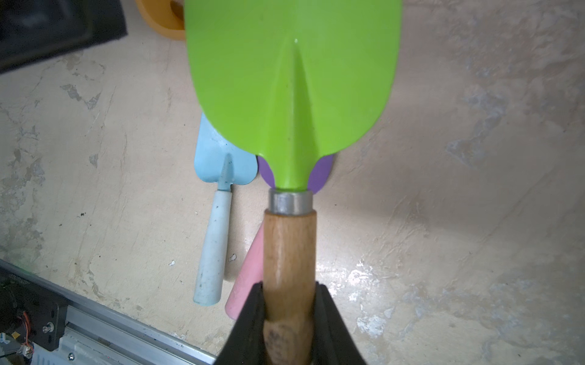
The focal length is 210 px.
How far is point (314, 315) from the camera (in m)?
0.081
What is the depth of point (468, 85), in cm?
17.3
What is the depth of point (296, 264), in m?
0.083
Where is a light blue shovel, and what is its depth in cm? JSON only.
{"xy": [226, 165], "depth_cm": 22.2}
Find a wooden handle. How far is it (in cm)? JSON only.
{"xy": [289, 232], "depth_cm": 8.3}
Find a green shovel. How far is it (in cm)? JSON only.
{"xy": [293, 64], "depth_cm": 7.3}
